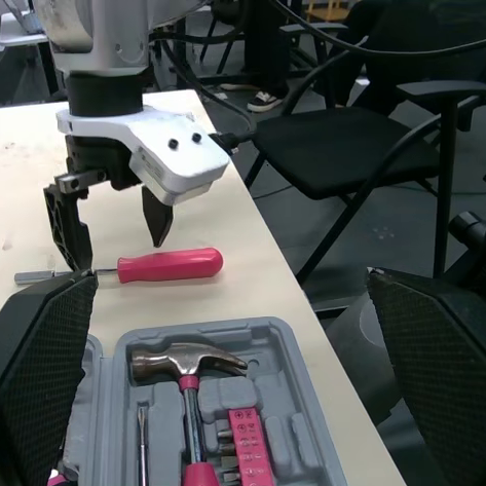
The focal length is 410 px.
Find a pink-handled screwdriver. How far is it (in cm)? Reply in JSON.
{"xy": [200, 262], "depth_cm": 33.4}
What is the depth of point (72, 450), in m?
0.213
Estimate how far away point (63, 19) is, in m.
0.214
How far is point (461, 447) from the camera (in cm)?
6.8
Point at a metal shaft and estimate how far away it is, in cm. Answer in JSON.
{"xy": [192, 413], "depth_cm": 22.8}
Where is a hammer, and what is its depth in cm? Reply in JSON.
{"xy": [183, 360], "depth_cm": 25.6}
